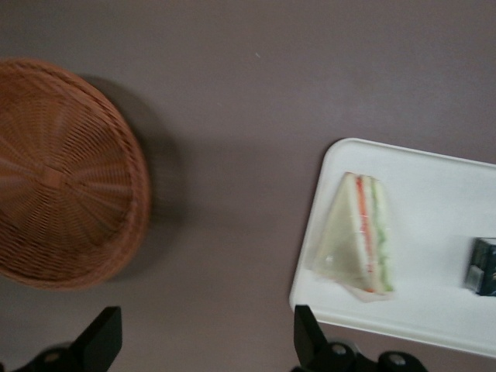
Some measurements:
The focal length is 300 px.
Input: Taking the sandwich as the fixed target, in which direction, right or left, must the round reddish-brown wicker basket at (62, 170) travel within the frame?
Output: right
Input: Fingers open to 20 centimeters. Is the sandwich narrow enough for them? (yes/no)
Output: yes
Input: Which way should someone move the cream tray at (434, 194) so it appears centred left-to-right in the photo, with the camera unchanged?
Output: left
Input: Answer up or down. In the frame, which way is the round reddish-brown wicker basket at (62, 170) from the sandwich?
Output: up
